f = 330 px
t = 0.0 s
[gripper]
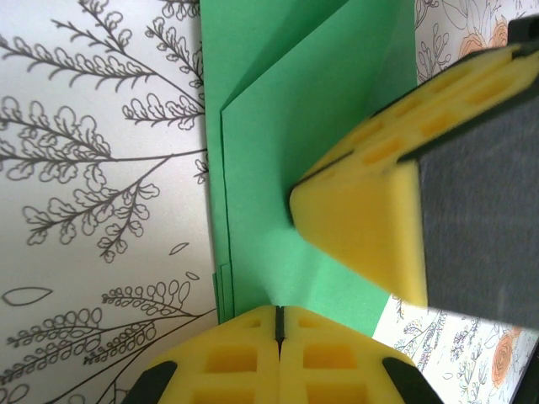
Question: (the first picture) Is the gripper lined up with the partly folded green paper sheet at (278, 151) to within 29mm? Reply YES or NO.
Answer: NO

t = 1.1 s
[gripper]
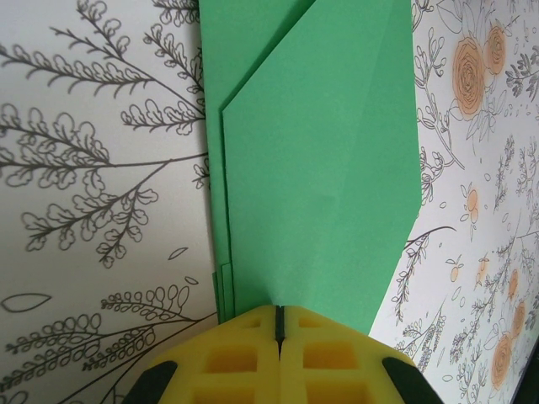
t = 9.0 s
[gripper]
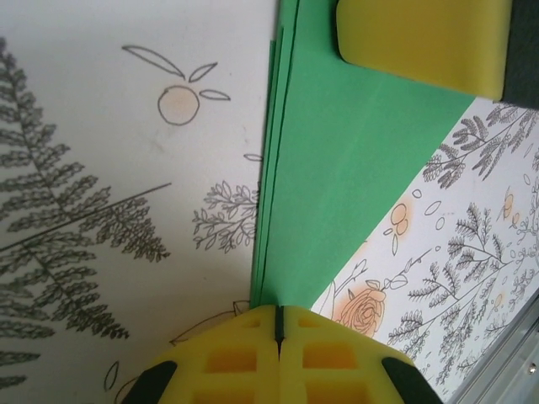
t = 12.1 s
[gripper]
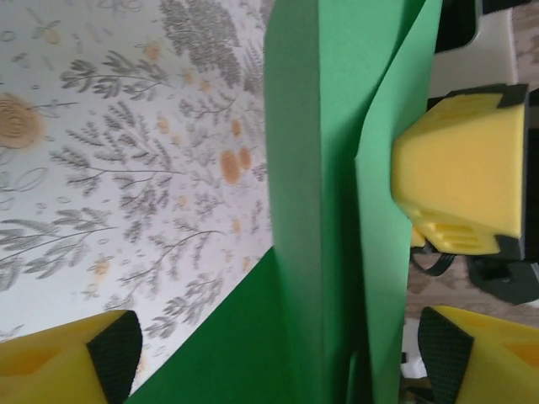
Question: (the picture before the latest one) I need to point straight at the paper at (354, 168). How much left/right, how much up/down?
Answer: Right: 22mm / up: 38mm

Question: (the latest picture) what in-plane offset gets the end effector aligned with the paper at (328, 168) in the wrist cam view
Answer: Right: 11mm / up: 45mm

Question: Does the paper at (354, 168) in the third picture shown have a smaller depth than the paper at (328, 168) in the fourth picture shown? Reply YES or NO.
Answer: NO

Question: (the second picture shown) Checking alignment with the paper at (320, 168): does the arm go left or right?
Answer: Right

